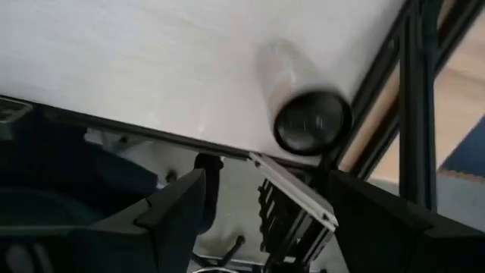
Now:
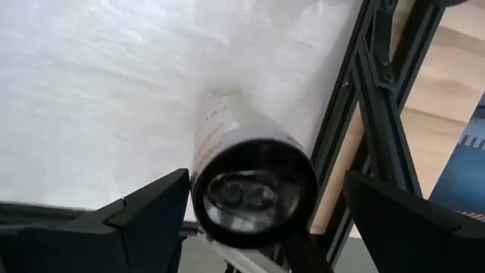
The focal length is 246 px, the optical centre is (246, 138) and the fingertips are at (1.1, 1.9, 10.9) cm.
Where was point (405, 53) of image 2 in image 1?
[454, 19]
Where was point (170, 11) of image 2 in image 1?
out of view
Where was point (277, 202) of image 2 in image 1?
[323, 130]
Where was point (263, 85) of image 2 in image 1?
[314, 41]
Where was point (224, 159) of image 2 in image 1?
[294, 102]
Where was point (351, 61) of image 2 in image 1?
[401, 22]
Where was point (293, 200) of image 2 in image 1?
[334, 130]
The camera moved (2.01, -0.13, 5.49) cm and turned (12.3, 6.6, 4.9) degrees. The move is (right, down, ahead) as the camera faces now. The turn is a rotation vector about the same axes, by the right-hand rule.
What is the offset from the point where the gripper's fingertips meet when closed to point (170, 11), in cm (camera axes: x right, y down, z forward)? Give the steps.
Match in image 1: out of view, so can't triangulate
Estimated depth ≈ 20.6 cm
Right of the camera = (x - centre x) * depth / focal length = (170 - 246) * 20.6 / 246 = -6.4 cm
Down from the camera = (y - centre y) * depth / focal length = (11 - 138) * 20.6 / 246 = -10.6 cm
From the fingertips = (right, down, depth) - fingertips = (-6.4, -10.6, 20.6) - (1.1, 1.9, 10.9) = (-7.5, -12.5, 9.7) cm
Between the fingers? no
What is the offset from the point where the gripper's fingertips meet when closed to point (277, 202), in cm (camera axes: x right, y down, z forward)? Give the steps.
Match in image 1: (323, 130)
Lens distortion: small
Corrected for the turn = (323, 130) rotated by (-12.3, -6.6, -4.9) degrees = (295, 177)
Disparity in y = 177 - 202 = -25 px
Pixels from centre = 177 - 138 = 39 px
Depth = (focal length * move down - pixels from centre * move ahead) / disparity = (246 * (-0.13) - 39 * 5.49) / (-25) = (-31.98 - 214.11) / (-25) = -246.09 / (-25) = 9.8 cm
Right of the camera = (x - centre x) * depth / focal length = (277 - 246) * 9.8 / 246 = 1.2 cm
Down from the camera = (y - centre y) * depth / focal length = (202 - 138) * 9.8 / 246 = 2.5 cm
From the fingertips = (right, down, depth) - fingertips = (1.2, 2.5, 9.8) - (1.1, 1.9, 10.9) = (0.1, 0.6, -1.1) cm
Between the fingers? yes
